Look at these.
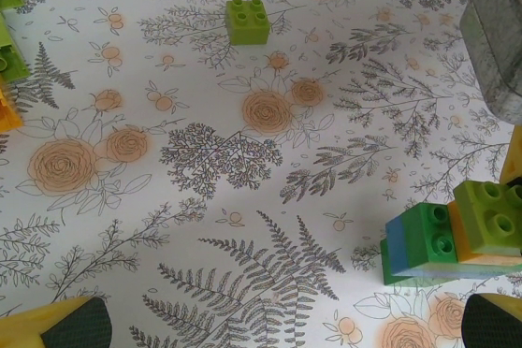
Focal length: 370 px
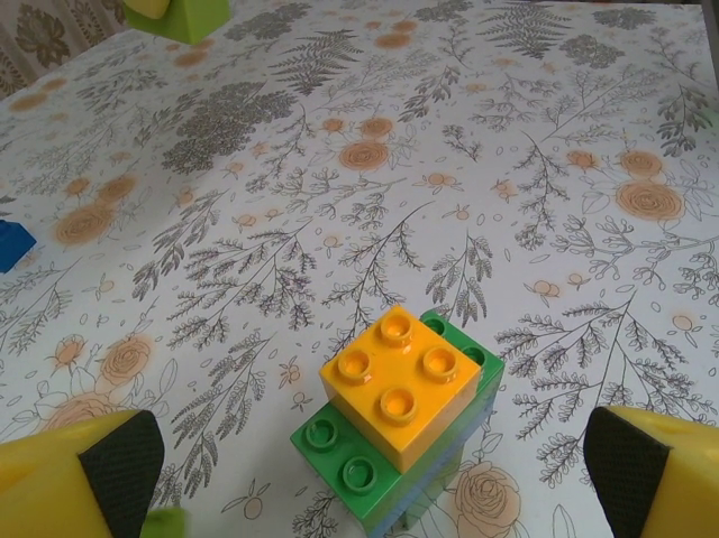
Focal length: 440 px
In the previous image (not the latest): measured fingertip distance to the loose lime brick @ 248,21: 26.3 centimeters.
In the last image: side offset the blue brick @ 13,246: Left: 24.8 centimeters.
